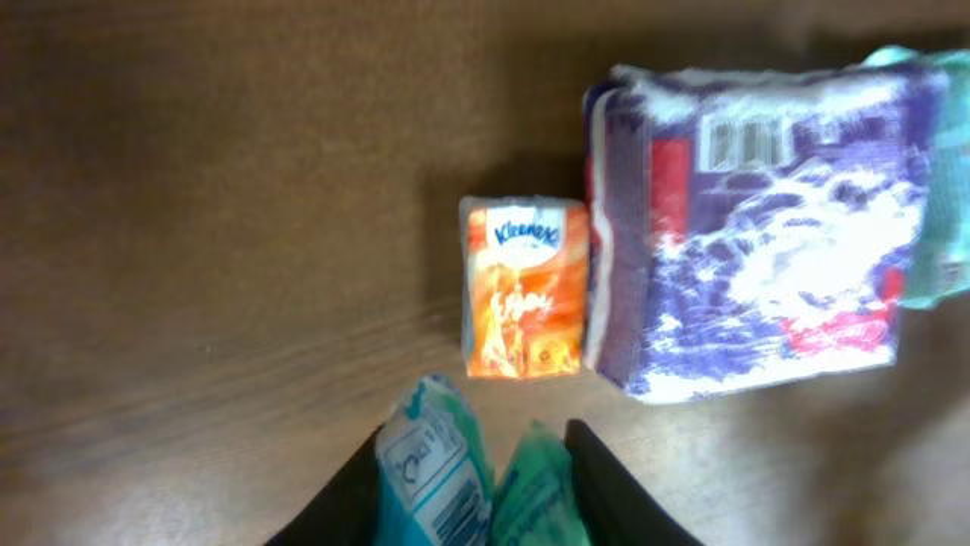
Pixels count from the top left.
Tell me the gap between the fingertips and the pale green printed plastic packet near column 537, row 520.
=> The fingertips are 0.024 meters from the pale green printed plastic packet near column 537, row 520.
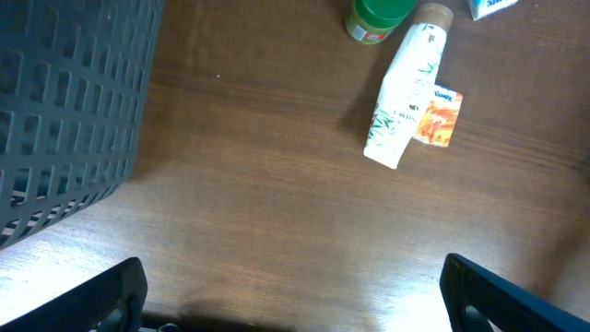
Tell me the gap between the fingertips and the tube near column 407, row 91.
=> The fingertips are 0.355 meters from the tube near column 407, row 91.
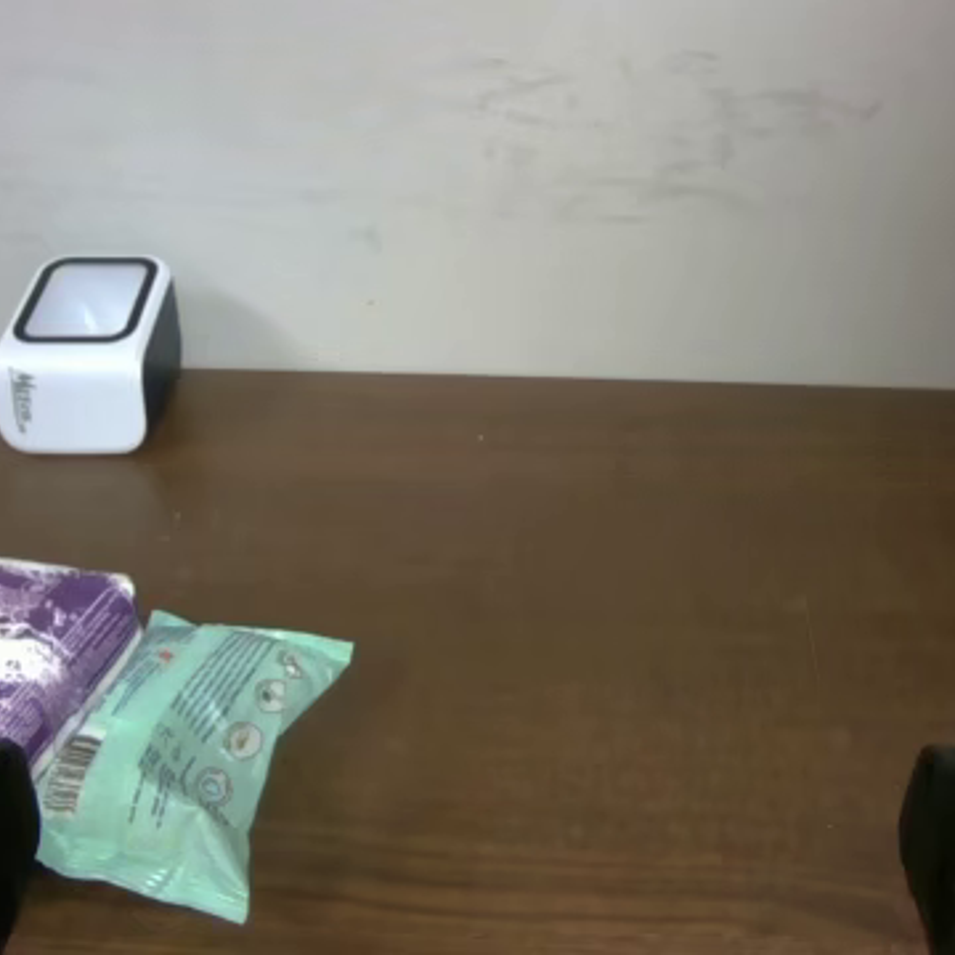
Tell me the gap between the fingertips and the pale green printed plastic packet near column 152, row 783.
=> The fingertips are 0.194 meters from the pale green printed plastic packet near column 152, row 783.
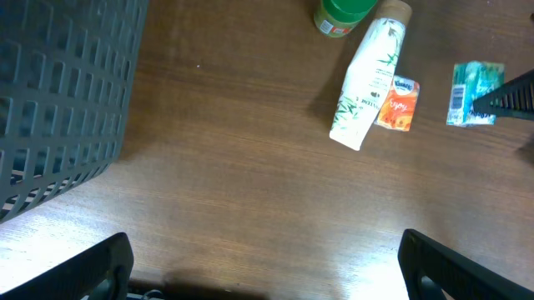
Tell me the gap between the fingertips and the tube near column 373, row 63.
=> The fingertips are 0.363 meters from the tube near column 373, row 63.
